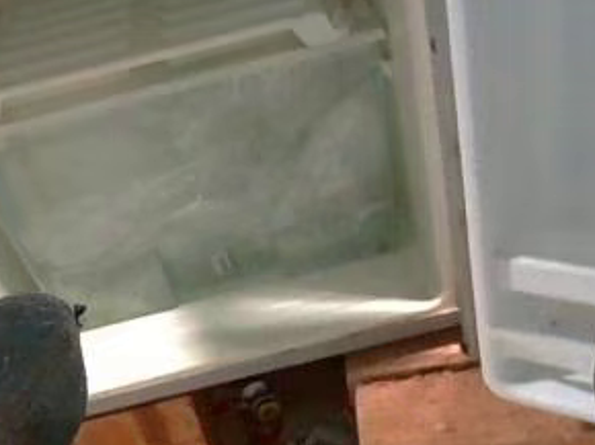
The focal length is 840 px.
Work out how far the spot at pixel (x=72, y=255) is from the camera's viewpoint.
76.5 cm.
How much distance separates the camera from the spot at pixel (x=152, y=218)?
75.6 cm.
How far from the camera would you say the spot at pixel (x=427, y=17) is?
54.5 cm.
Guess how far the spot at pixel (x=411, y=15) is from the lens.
57.1 cm.
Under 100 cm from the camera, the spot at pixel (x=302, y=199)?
Yep.
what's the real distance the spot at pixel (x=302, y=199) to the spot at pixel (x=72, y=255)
21.7 cm.
